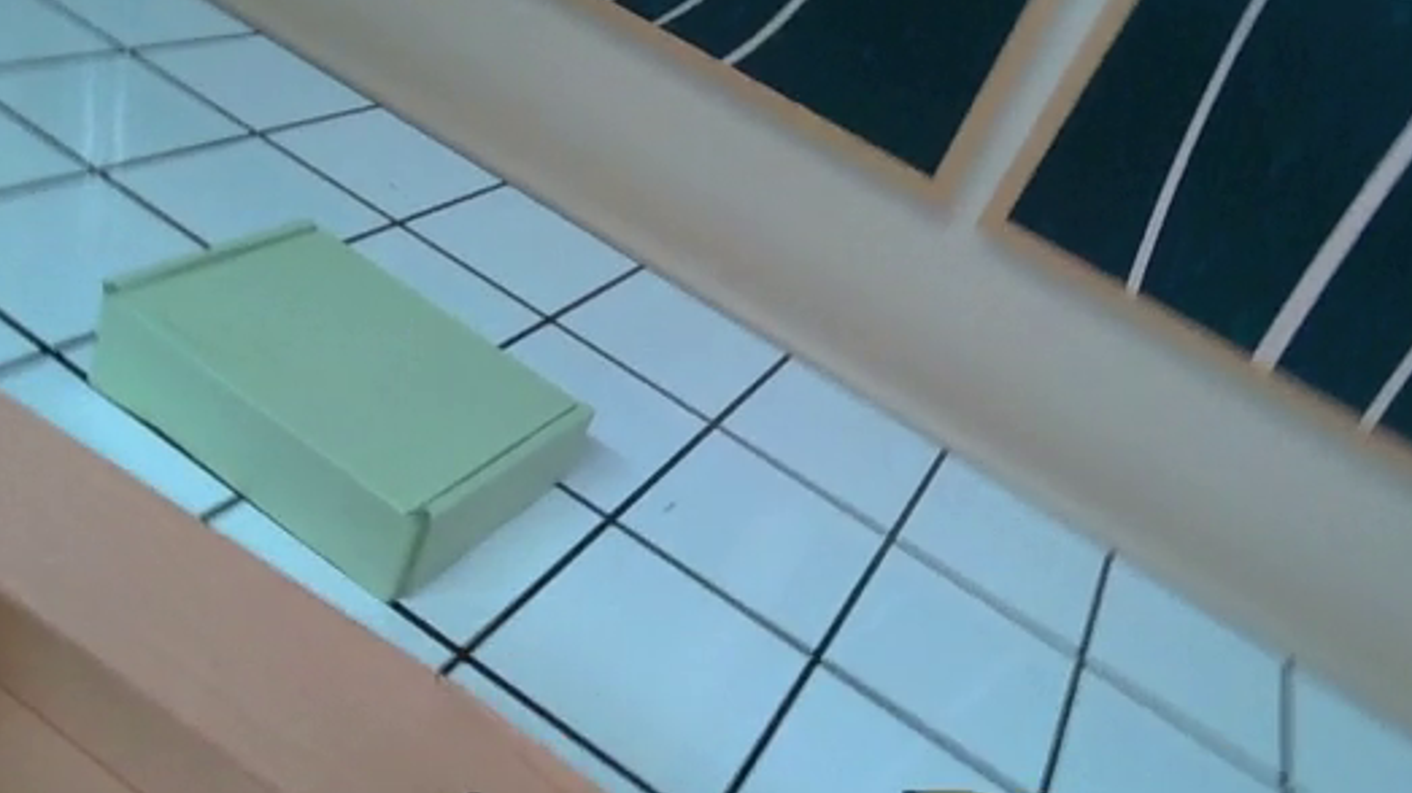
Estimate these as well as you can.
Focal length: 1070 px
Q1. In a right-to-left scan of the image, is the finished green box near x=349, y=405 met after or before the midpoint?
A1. After.

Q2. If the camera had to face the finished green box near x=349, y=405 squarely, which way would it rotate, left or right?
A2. Left.

